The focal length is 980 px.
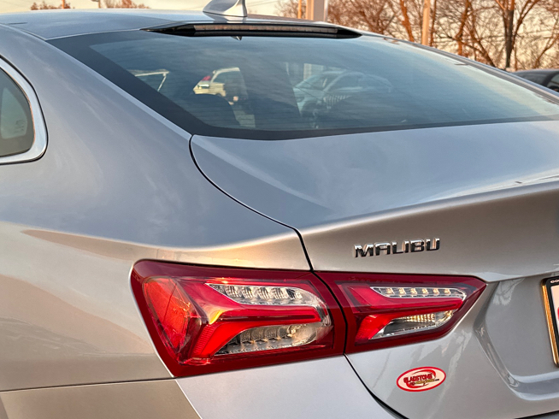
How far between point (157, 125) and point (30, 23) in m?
0.92

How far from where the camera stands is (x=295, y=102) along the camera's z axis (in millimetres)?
2480

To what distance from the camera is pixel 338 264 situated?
1.75 meters

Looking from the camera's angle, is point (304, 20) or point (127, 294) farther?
point (304, 20)

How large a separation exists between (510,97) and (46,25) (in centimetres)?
135

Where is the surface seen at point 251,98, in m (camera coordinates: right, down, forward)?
(-0.07, -0.27, 2.48)

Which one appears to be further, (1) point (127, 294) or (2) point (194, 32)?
(2) point (194, 32)

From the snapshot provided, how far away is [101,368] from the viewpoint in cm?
188

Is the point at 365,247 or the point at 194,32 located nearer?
the point at 365,247

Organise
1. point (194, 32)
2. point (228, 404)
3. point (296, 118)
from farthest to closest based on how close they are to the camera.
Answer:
1. point (194, 32)
2. point (296, 118)
3. point (228, 404)

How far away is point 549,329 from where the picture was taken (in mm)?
1934

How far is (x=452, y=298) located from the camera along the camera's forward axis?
1800 mm

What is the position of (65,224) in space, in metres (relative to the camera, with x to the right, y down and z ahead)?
(-0.45, 0.03, 2.09)

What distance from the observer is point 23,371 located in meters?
2.08

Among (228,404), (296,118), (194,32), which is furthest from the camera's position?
(194,32)

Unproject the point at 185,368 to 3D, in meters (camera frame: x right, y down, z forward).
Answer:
(-0.17, 0.28, 1.74)

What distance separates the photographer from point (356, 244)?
5.77 feet

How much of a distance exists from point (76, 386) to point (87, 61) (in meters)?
0.93

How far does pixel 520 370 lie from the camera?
74.5 inches

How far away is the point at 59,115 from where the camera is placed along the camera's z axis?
236cm

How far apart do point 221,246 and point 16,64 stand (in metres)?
1.14

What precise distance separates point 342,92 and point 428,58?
2.25ft

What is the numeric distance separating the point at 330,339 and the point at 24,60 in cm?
133
